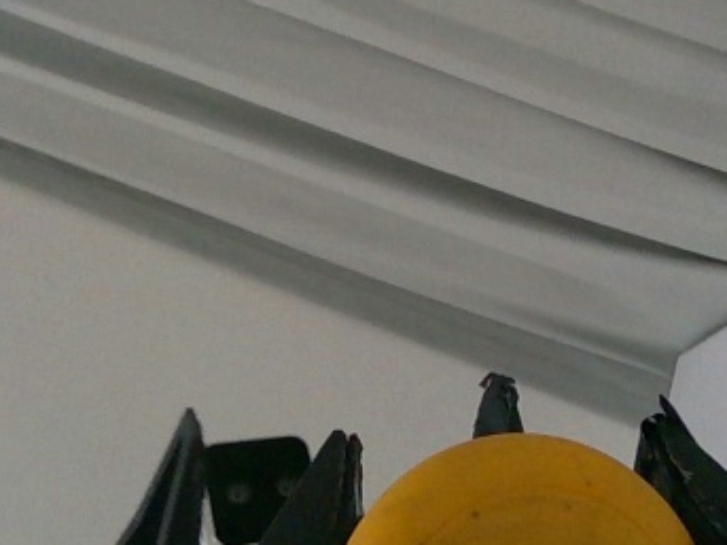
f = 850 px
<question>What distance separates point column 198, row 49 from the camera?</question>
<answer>634 mm</answer>
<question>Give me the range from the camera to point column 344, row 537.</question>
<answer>88 mm</answer>
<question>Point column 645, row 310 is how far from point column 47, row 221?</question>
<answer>661 mm</answer>
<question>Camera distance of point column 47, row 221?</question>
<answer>968 mm</answer>
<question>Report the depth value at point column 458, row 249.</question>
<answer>841 mm</answer>
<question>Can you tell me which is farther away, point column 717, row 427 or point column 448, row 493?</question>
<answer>point column 717, row 427</answer>
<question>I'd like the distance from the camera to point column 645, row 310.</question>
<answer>843 mm</answer>
